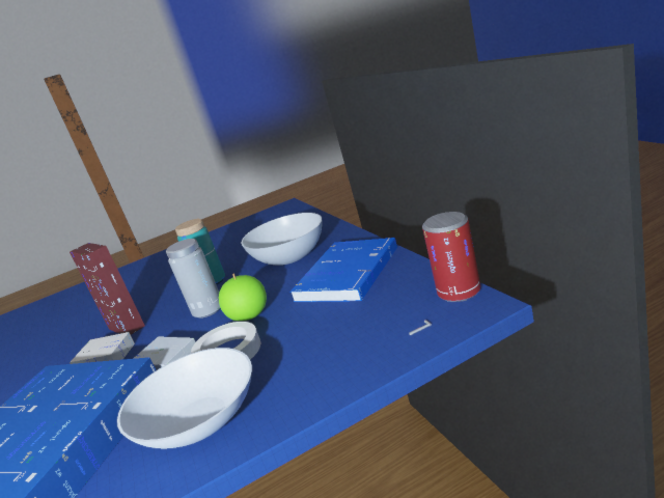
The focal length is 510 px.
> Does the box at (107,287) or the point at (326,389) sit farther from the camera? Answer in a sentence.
Of the box at (107,287) and the point at (326,389), the more distant from the viewpoint is the box at (107,287).
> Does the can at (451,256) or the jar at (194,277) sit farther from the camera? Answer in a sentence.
Of the can at (451,256) and the jar at (194,277), the more distant from the viewpoint is the jar.
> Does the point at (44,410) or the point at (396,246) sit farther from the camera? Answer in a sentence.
Of the point at (44,410) and the point at (396,246), the more distant from the viewpoint is the point at (396,246).
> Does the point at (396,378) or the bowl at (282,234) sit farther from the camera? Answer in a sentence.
Of the point at (396,378) and the bowl at (282,234), the more distant from the viewpoint is the bowl at (282,234).
